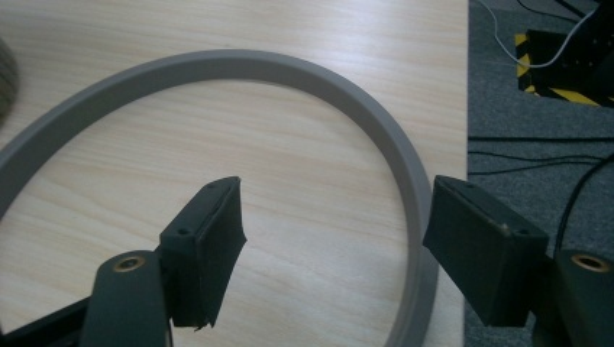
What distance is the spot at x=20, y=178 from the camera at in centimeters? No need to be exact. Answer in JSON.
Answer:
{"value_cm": 16}
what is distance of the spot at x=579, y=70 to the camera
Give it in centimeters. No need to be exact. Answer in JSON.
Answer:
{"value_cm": 105}
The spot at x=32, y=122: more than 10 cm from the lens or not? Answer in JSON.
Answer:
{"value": true}
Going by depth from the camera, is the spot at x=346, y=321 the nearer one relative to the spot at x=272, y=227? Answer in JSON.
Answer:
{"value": true}
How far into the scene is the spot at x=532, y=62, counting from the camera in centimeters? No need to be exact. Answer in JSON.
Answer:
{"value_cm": 110}
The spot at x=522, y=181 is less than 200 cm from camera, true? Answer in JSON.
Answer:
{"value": true}
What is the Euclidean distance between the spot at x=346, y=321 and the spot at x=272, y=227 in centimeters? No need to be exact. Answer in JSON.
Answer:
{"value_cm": 5}
